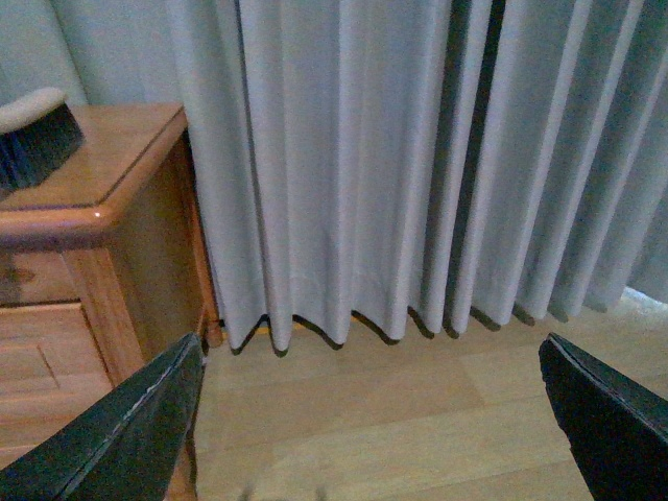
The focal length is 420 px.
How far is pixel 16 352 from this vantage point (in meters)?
0.427

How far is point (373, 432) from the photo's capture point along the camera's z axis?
0.747m

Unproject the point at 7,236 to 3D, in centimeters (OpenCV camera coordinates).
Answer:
(-29.8, -1.7, 37.6)

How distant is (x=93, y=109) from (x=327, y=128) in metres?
0.369

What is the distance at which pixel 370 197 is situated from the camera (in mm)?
774

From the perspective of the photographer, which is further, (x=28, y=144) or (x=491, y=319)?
(x=491, y=319)

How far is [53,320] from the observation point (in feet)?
1.359

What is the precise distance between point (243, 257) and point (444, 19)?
19.97 inches

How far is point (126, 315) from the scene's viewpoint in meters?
0.412

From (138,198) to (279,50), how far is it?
308 mm

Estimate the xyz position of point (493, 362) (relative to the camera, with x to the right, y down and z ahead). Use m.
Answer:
(0.345, 0.234, 0.899)

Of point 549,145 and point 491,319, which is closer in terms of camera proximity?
point 549,145

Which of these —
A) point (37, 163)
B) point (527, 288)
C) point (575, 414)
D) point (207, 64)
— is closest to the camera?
point (575, 414)

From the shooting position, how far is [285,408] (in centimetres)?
79.5

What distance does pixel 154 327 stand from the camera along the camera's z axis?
18.75 inches

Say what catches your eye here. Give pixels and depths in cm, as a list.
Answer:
- floor (418, 418): 77.8 cm

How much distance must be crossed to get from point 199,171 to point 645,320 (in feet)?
3.507

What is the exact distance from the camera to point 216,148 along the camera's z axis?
0.657 metres
